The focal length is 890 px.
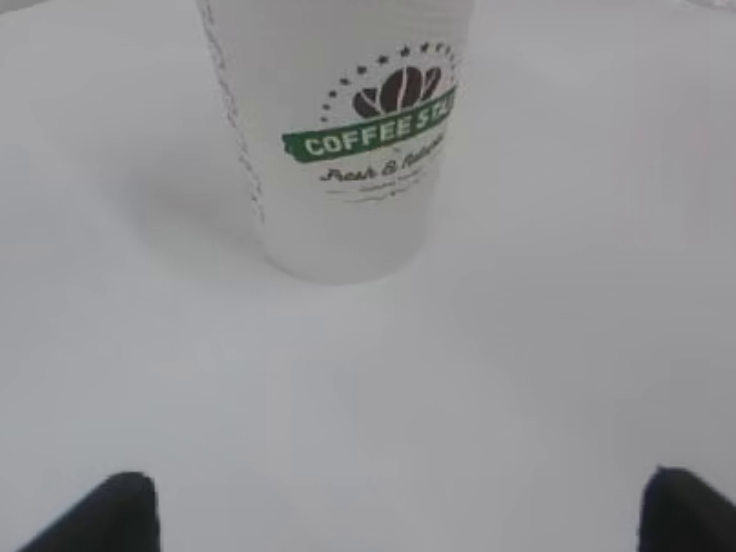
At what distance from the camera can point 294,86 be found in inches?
8.81

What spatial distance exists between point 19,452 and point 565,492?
14.1 centimetres

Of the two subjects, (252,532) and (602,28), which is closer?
(252,532)

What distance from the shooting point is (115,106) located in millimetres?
358

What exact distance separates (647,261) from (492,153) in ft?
0.247

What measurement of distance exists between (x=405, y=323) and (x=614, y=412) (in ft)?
0.216

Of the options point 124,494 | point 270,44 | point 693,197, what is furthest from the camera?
point 693,197

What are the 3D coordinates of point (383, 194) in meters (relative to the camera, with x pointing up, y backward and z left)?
(0.023, -0.256, -0.004)

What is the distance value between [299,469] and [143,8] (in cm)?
27.0

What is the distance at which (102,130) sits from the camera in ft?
1.136

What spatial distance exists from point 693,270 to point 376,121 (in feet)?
0.394

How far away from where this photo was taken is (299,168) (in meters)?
0.246

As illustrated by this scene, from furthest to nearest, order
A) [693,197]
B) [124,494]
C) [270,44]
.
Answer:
[693,197]
[270,44]
[124,494]

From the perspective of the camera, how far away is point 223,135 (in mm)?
343

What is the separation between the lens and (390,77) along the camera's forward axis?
0.734 feet

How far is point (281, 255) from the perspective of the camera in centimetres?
28.1

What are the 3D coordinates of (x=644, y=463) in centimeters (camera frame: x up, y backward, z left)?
(-4.8, -23.0, -7.1)

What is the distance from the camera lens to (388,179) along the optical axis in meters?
0.253

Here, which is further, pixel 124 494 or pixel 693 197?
pixel 693 197

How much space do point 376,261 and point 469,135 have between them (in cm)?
8.9

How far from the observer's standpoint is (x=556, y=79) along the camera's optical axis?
37.3 centimetres

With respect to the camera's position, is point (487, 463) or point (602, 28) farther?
point (602, 28)

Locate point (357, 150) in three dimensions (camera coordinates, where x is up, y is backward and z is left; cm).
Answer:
(3.4, -24.0, 0.3)
